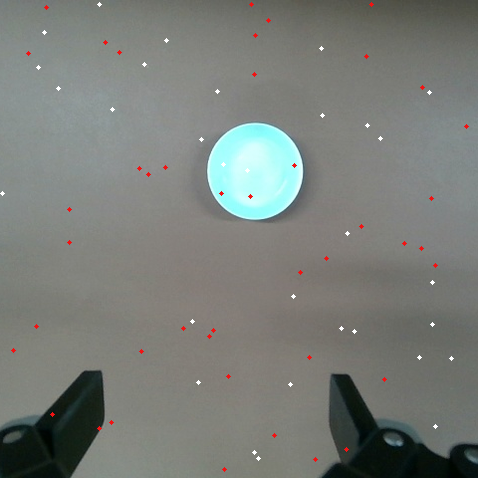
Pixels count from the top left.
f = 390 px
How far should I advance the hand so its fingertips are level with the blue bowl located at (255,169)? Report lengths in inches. About 14.7 inches
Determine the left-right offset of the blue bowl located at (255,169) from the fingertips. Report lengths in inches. 1.1 inches to the right
